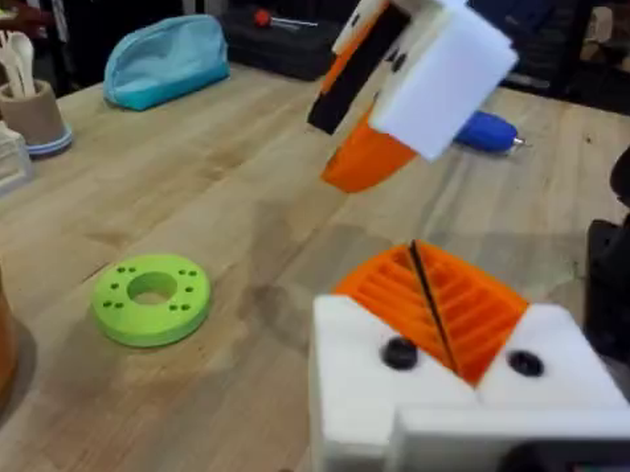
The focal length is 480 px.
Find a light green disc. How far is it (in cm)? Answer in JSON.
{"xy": [142, 324], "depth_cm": 34.5}
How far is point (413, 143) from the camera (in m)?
0.20
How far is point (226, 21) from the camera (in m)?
0.84
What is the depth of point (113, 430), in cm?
30.0
